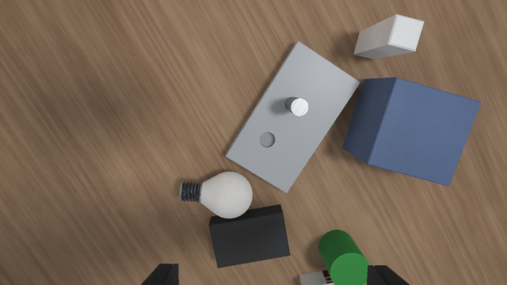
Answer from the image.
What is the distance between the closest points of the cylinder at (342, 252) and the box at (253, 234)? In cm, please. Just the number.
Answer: 2.3
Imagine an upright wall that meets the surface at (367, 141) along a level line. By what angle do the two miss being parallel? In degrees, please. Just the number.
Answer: 0
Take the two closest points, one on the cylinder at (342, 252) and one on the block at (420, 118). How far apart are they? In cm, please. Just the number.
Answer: 5.9
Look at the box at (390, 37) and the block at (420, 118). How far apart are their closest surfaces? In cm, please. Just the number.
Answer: 1.4
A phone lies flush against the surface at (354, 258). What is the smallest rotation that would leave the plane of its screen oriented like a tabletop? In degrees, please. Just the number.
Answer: 0
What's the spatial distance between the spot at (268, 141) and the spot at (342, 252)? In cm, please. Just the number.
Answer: 8.6
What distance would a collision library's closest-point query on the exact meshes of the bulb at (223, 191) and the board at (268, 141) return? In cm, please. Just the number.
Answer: 0.5
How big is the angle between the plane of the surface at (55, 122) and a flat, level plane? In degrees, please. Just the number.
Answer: 0
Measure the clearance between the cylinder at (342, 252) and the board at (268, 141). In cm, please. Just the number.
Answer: 4.7
